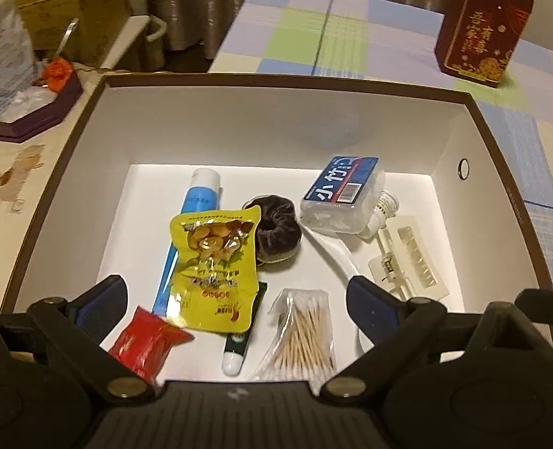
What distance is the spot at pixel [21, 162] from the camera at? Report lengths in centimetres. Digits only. 72.8
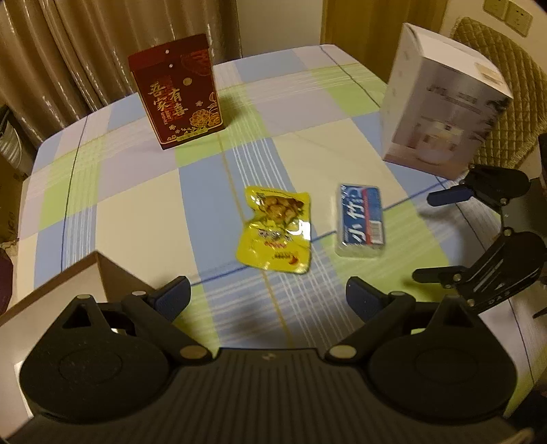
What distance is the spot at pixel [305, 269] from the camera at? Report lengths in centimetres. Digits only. 28.0
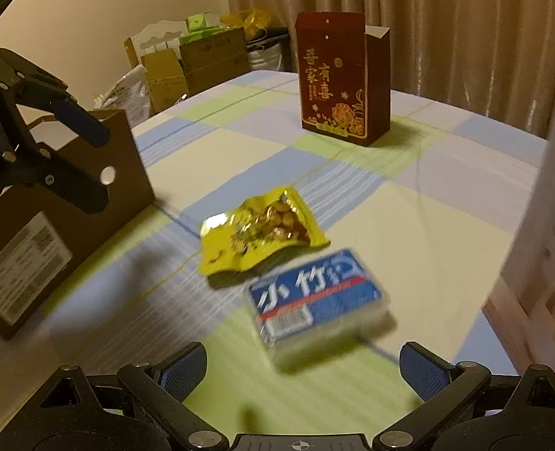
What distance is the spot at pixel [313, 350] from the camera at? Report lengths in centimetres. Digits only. 20.3
